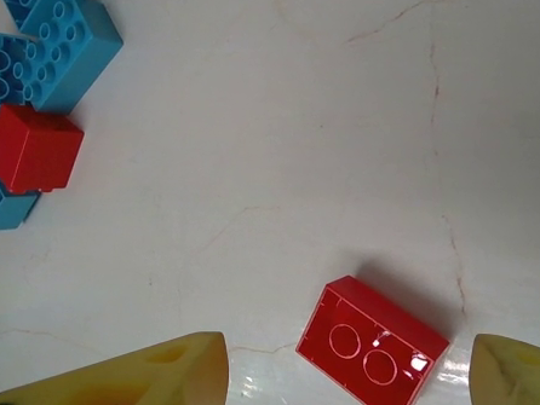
[request] Sweeping your eyes across the image from left to right, which do you reach first, the small red plastic brick near column 34, row 145 or the red lego near column 371, row 347?
[reply] The small red plastic brick
[request] After rotating the frame by 180°, which direction from the small red plastic brick near column 34, row 145, right or left, would you look to find the red lego near column 371, row 347?
[reply] Left
